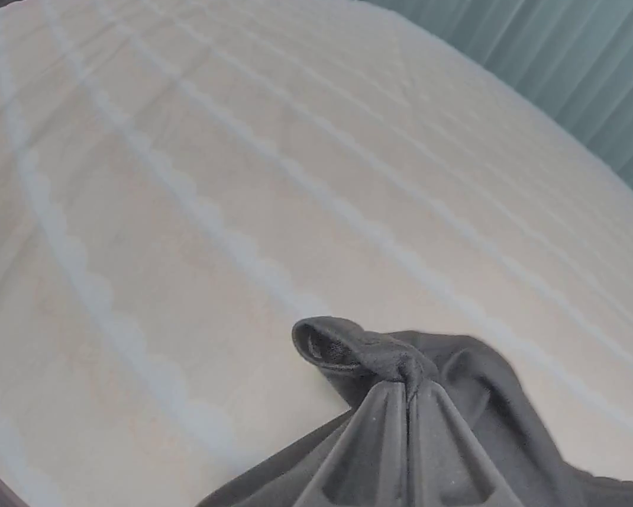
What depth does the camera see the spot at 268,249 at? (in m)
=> ~0.18 m
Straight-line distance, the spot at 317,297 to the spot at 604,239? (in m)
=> ~0.45 m
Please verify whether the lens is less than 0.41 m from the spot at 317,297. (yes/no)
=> yes
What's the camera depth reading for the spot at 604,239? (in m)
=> ~0.33 m
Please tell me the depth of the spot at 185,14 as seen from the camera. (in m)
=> ~0.37 m
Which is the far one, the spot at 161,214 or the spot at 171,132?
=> the spot at 171,132
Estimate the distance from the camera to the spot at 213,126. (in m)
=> ~0.24 m
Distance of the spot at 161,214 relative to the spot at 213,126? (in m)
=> ~0.10 m
